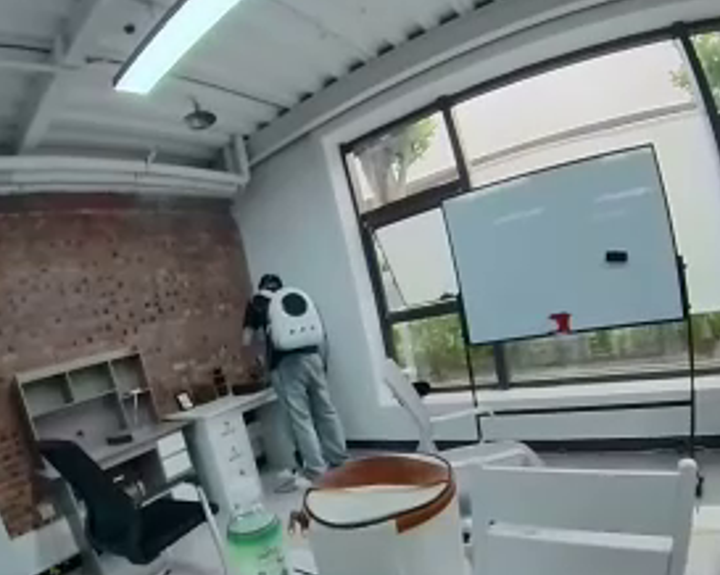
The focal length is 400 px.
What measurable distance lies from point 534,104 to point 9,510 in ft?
14.62

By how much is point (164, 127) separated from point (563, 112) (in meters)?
2.92

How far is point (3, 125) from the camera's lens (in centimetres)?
202.9

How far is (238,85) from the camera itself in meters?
2.80

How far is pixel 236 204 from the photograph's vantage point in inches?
154.75

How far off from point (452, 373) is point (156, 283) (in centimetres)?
254.1

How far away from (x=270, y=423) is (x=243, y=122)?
2598 millimetres

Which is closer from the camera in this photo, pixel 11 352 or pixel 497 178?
pixel 11 352

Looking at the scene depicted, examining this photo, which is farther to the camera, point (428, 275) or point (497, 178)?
point (428, 275)

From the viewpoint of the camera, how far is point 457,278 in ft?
8.06

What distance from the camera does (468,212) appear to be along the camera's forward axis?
7.908ft

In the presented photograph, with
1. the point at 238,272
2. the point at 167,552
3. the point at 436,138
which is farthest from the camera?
the point at 238,272

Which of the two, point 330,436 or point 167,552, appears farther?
point 330,436

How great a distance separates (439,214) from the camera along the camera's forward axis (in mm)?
3236

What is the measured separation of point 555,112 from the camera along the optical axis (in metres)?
2.78

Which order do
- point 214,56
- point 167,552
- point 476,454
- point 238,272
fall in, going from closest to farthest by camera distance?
point 476,454, point 167,552, point 214,56, point 238,272

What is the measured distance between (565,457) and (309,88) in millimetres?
3304

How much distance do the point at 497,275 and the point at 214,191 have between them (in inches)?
99.42

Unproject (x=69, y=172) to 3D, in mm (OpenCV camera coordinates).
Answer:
(-1871, -871, 2294)

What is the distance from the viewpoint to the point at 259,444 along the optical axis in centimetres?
321.6

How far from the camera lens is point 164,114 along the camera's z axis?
109.94 inches

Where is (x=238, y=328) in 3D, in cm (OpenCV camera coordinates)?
(-113.5, 35.8, 361.7)

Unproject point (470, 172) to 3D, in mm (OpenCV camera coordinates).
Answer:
(825, -870, 3048)
